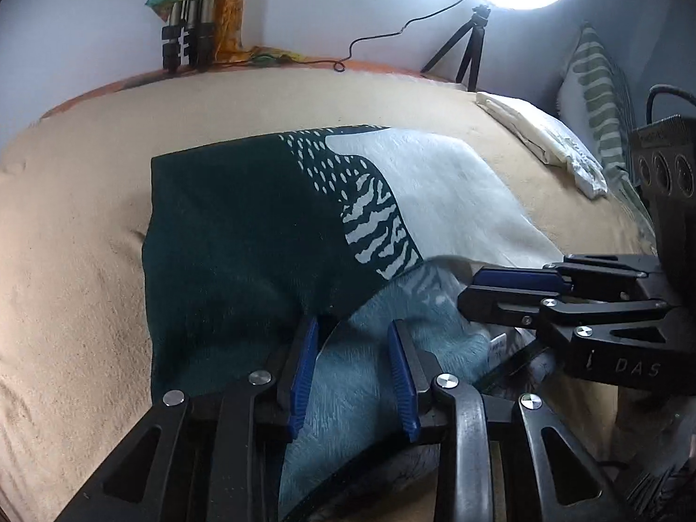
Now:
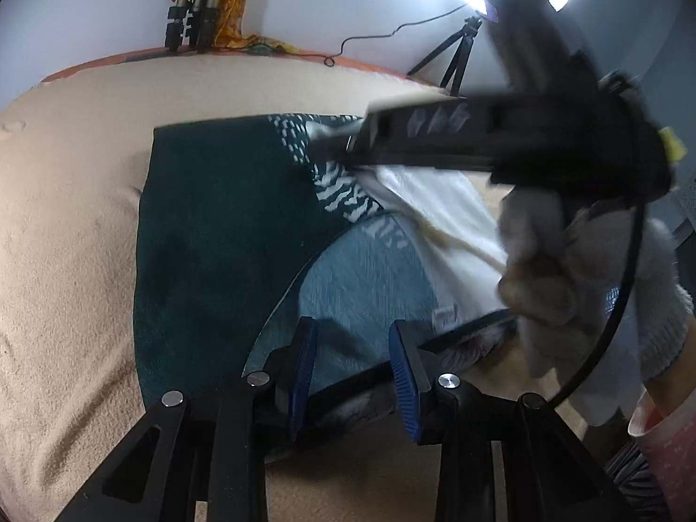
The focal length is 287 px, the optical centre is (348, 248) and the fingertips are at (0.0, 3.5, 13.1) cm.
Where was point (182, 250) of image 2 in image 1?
[196, 299]
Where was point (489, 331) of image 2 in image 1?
[538, 360]
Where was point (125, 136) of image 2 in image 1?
[125, 171]
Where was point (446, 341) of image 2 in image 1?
[498, 374]
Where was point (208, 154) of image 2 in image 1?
[211, 184]
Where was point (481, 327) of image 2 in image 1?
[531, 356]
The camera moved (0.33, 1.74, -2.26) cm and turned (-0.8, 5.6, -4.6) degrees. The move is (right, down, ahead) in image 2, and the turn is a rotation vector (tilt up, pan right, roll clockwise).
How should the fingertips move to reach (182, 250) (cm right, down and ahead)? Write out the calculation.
In image 1: (196, 299)
Lens distortion: too large to triangulate
Estimated depth: about 12.6 cm
Right of the camera: about -8.3 cm
Down from the camera: about 0.1 cm
From the fingertips = (right, down, depth) - fingertips = (-8.3, 0.1, 12.6) - (0.0, 3.5, 13.1) = (-8.3, -3.4, -0.5) cm
Between the fingers? no
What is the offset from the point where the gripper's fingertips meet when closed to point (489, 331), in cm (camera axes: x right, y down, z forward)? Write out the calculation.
In image 1: (538, 360)
Lens distortion: too large to triangulate
Estimated depth: about 14.0 cm
Right of the camera: about 7.7 cm
Down from the camera: about 4.6 cm
From the fingertips = (right, down, depth) - fingertips = (7.7, 4.6, 14.0) - (0.0, 3.5, 13.1) = (7.7, 1.1, 0.9) cm
Between the fingers? no
